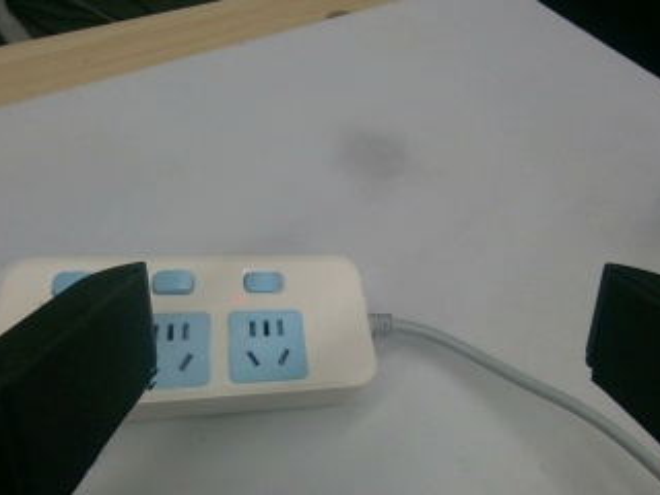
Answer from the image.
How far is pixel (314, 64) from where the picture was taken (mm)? Approximately 383mm.
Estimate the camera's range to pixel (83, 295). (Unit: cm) Approximately 7.3cm.
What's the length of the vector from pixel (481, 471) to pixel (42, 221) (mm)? Approximately 270mm.
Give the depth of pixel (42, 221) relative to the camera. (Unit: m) Approximately 0.251m.
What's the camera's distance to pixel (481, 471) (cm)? Approximately 21.9cm.
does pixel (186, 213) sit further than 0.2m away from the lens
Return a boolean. True
